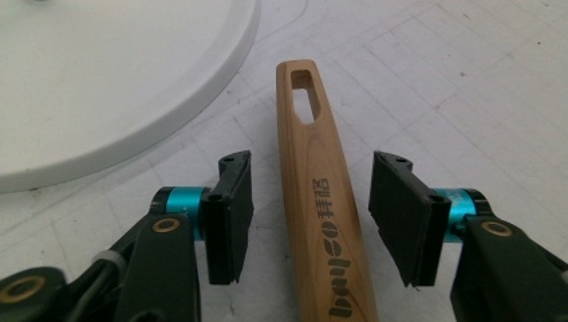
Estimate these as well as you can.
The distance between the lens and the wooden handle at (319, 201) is 90 mm.
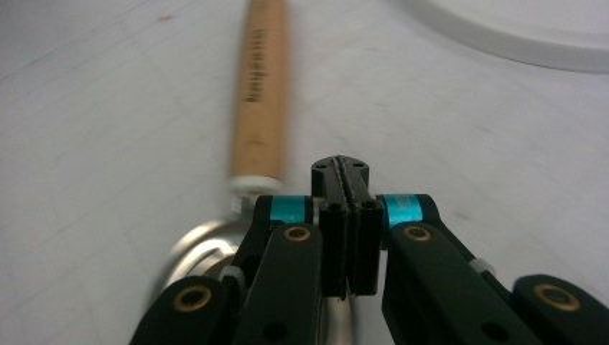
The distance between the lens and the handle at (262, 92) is 135 mm.
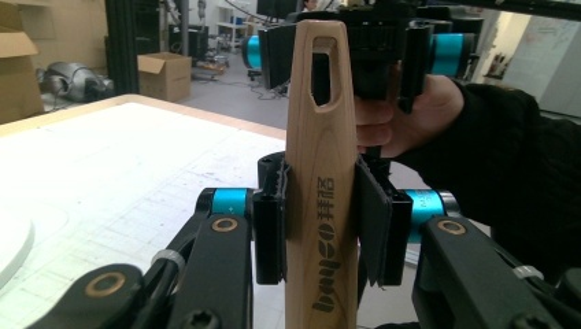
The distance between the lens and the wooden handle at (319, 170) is 79 mm.
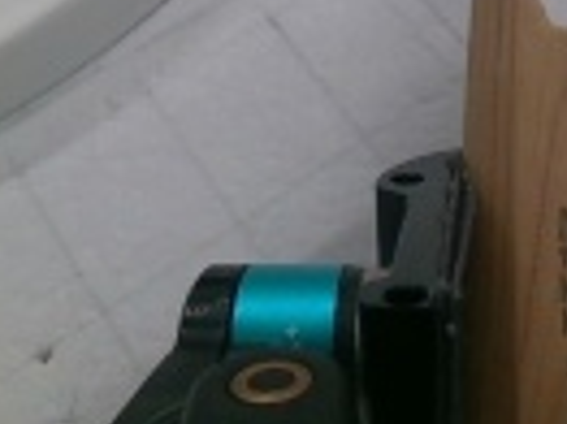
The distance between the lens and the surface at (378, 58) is 132 mm.
